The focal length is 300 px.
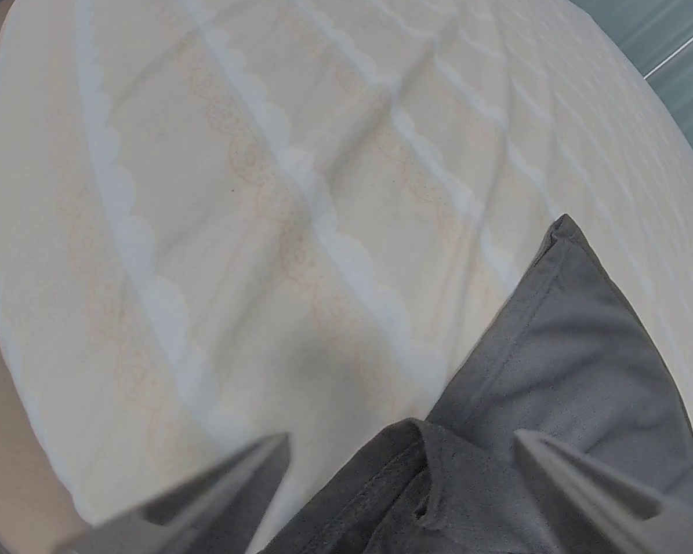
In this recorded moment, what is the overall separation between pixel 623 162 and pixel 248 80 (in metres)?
0.389

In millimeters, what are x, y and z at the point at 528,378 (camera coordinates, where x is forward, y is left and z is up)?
(126, -88, -50)

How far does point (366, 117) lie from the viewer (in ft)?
0.520

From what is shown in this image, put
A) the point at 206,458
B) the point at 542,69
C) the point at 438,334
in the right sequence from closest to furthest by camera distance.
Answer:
the point at 206,458 < the point at 438,334 < the point at 542,69

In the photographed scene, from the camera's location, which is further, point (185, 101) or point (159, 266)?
point (185, 101)

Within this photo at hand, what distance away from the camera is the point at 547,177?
0.615 feet

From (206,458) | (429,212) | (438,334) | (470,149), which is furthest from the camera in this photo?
(470,149)

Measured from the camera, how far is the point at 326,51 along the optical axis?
0.562 feet

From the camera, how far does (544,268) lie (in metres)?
0.153

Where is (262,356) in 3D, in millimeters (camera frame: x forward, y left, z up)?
(109, 32, -29)

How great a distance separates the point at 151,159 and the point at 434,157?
145mm

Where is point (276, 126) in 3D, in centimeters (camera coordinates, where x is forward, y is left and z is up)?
(14.3, 3.6, 7.5)

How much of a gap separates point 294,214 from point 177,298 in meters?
0.058

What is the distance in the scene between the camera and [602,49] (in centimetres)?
46.2

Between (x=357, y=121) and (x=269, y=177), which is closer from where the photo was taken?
(x=269, y=177)

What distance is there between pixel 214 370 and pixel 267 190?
76mm

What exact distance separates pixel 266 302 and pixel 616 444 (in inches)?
8.59

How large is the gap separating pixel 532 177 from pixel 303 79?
0.164 metres

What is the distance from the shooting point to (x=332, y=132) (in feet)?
0.487

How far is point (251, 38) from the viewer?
0.161 m

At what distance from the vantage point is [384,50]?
0.187m

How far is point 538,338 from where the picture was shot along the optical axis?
135 mm
